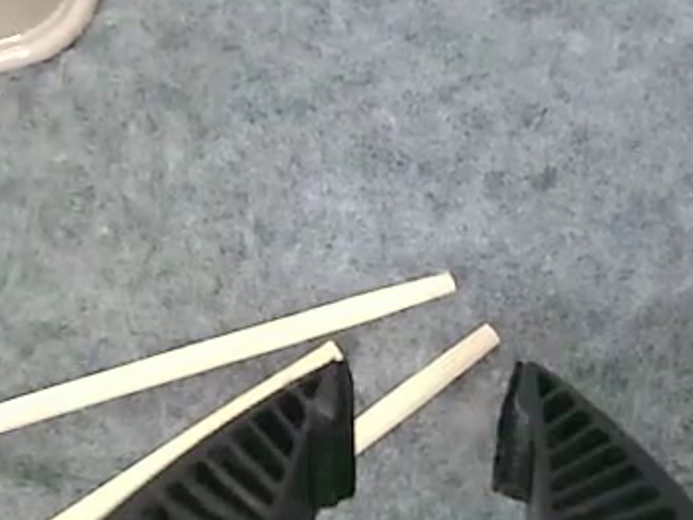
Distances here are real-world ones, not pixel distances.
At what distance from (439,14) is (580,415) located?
0.348 feet

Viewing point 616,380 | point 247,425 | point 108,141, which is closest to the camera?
point 247,425

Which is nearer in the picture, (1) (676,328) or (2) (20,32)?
(1) (676,328)

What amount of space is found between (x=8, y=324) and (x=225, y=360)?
4.8 centimetres

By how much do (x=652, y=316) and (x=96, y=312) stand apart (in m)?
0.110

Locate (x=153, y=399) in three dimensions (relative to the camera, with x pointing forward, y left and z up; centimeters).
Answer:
(17.8, 3.7, -2.7)

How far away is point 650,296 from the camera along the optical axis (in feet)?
0.536

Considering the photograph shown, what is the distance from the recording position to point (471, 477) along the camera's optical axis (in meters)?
0.160

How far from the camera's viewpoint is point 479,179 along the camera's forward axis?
178mm

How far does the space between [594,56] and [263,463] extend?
114 mm

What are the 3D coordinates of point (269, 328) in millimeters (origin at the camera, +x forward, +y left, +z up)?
(175, 15, -13)

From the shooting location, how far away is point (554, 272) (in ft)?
0.554

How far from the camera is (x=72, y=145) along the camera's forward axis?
200mm

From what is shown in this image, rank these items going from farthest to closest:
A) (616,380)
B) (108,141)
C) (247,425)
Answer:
(108,141), (616,380), (247,425)

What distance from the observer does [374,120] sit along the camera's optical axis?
18.7cm

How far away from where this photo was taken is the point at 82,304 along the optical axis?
18.8cm

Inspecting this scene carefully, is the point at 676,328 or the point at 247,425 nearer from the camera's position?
the point at 247,425

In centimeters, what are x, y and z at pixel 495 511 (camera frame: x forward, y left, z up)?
(15.8, -2.6, -4.5)

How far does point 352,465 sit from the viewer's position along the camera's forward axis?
0.126 meters

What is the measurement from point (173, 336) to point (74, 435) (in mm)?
26

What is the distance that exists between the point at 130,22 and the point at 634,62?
11.2 centimetres

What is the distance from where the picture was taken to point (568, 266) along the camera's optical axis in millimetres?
169

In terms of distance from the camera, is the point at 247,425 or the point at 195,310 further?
the point at 195,310
